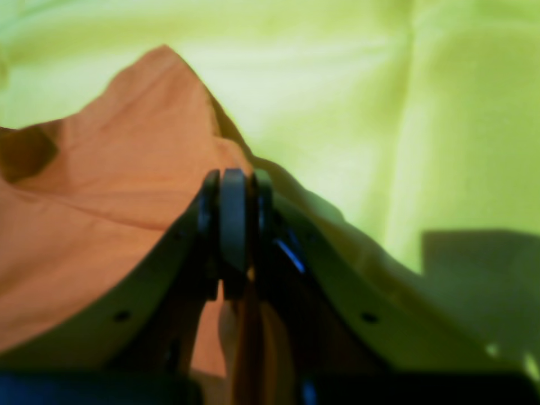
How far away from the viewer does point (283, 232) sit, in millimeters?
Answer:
88 mm
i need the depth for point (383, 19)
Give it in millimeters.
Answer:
152 mm
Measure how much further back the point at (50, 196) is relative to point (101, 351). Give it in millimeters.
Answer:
115 mm
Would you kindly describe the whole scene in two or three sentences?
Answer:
A dark gripper reaches in from the bottom of the view, with its tip at the edge of a piece of orange fabric. Behind it is a pale yellow-green, cloth-like material with a dark shadow towards the right. The lower part of the image is dark and rather blurry.
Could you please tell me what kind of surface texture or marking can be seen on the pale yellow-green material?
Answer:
Soft creases and wrinkles
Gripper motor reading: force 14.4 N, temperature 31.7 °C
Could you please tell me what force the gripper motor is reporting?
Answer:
The gripper motor is reporting a force of 14.4 N.
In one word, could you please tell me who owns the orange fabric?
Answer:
Unknown
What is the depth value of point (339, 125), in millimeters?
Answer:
150 mm
